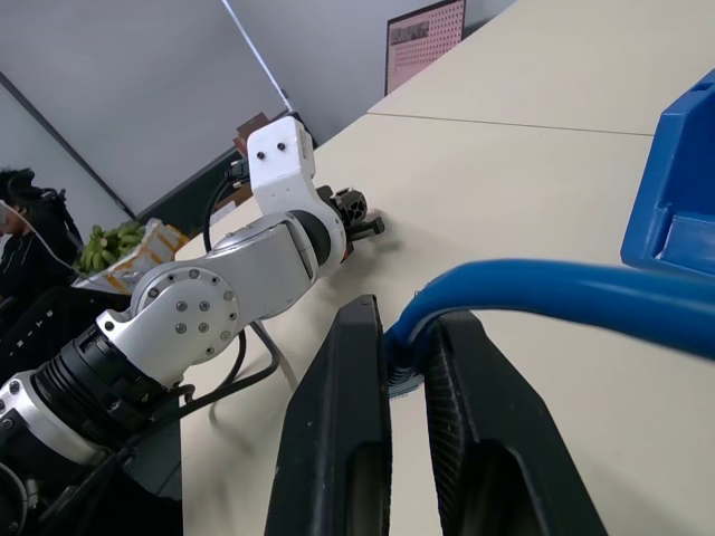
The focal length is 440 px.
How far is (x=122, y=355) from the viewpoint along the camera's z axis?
9.02 inches

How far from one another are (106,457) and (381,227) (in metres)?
0.245

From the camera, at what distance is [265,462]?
0.857 feet

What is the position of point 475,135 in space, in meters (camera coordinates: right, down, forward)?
(0.121, -0.130, 0.430)

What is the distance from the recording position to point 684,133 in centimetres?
17.1

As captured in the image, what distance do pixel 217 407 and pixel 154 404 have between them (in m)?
0.083

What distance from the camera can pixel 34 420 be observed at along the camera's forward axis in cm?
21.7

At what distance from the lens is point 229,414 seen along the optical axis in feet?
1.022

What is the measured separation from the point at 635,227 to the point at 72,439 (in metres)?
0.286

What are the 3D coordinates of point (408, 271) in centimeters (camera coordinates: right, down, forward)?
(4.2, 0.3, 32.3)

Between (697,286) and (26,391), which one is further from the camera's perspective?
(26,391)

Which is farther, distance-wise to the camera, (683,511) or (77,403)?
(77,403)

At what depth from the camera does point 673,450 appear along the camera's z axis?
0.517 ft

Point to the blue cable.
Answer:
[559,293]

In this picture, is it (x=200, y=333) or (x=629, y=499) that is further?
(x=200, y=333)

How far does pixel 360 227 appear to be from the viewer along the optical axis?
361 millimetres

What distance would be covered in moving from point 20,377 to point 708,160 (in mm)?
341

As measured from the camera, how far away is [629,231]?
0.612 ft
